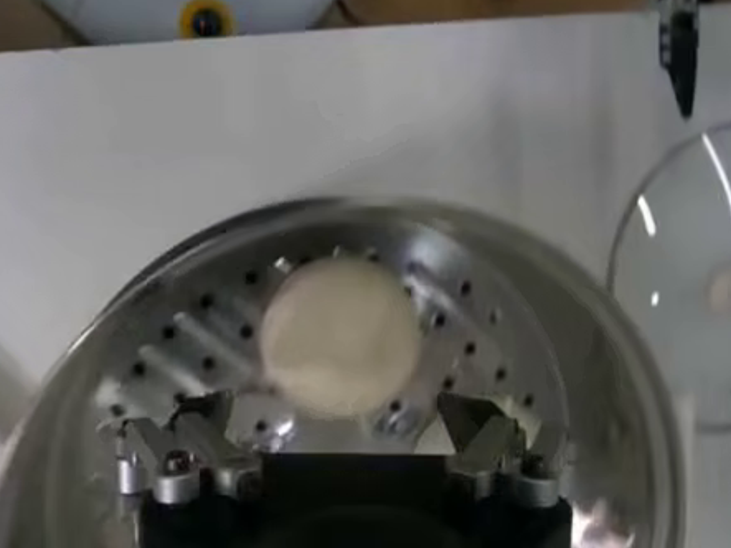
Point (160, 132) sits 37.7 cm from the camera.
Point (659, 446) has a depth from the camera of 25.9 cm.
In this image, the depth of point (266, 359) is roughly 25.5 cm.
Measured from the camera, point (334, 269) is 25.3 cm away.
Going straight from point (160, 132) to point (160, 0) covers 57.1 cm.
From the lens, point (598, 258) is about 50.4 cm away.
In camera coordinates, point (48, 76) has a depth of 35.0 cm.
Relative to the camera, point (160, 0) sits at a depth of 81.3 cm.
